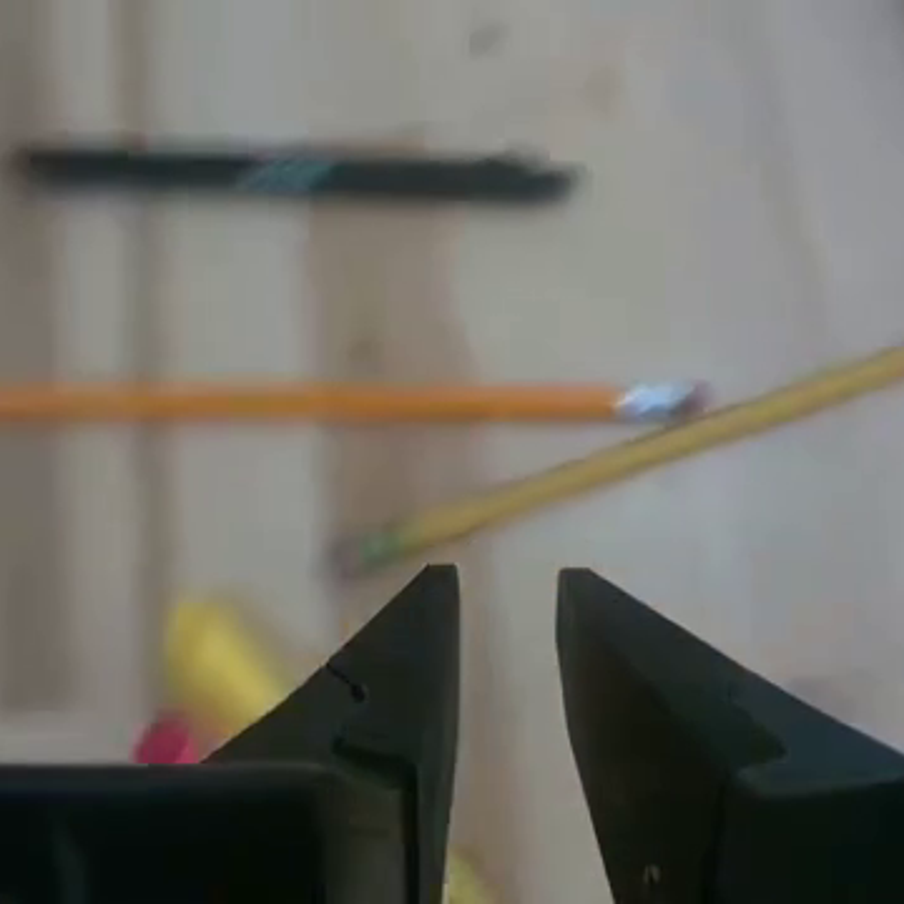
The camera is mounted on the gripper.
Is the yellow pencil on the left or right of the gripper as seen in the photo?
Right
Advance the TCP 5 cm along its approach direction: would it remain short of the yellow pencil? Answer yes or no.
Yes
